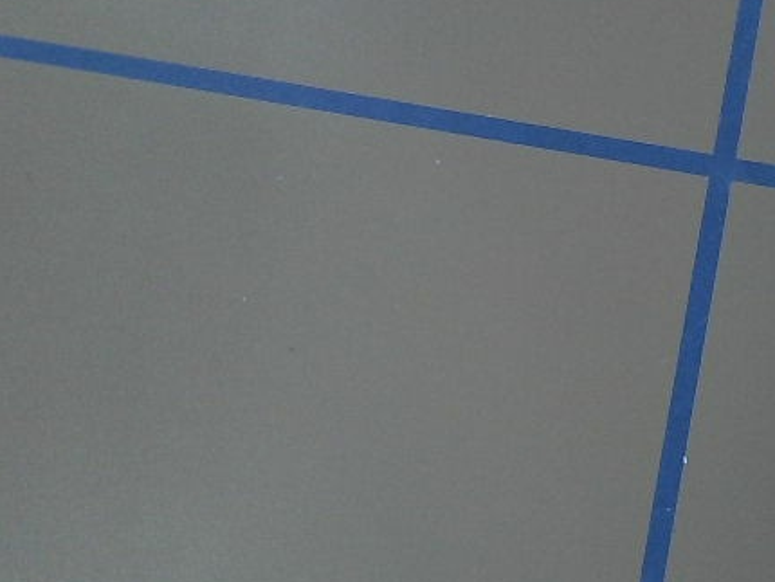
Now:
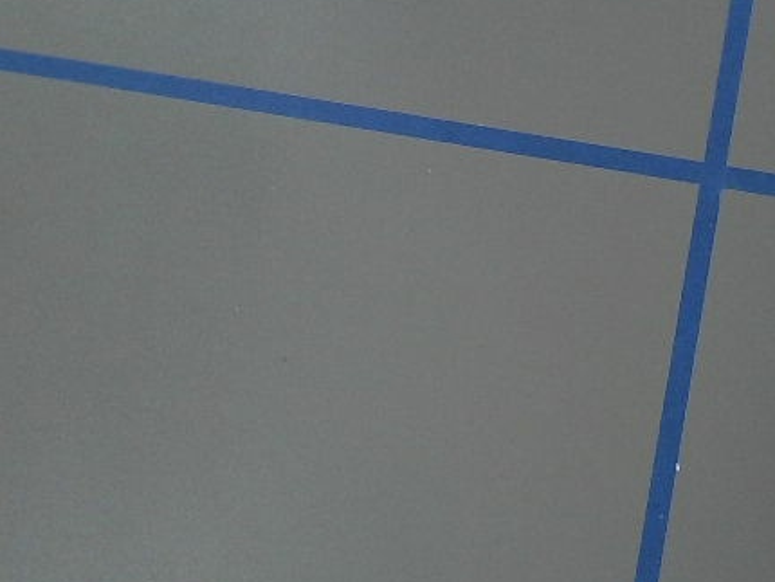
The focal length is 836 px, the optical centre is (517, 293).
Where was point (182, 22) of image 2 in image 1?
[191, 11]
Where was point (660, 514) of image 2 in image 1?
[666, 507]
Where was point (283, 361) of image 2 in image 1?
[290, 351]
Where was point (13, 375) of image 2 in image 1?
[19, 364]
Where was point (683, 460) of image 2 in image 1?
[691, 453]
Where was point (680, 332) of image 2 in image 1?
[688, 325]
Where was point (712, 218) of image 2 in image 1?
[721, 212]
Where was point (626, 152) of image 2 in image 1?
[635, 144]
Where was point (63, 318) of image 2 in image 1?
[70, 306]
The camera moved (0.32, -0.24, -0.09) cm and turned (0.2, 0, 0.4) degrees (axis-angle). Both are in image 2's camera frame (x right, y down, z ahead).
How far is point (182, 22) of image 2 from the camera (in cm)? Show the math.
Match in image 1: (191, 11)
Lens distortion: small
With the camera's turn undone = (191, 11) rotated by (-0.2, 0, -0.4) degrees = (189, 17)
Disparity in x = 189 - 182 = 7 px, too small to triangulate
Depth by eye ≈ 37.8 cm
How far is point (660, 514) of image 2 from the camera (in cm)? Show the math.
Match in image 1: (666, 507)
Lens distortion: small
With the camera's turn undone = (666, 507) rotated by (-0.2, 0, -0.4) degrees = (668, 509)
Disparity in x = 668 - 660 = 8 px, too small to triangulate
Depth by eye ≈ 36.0 cm
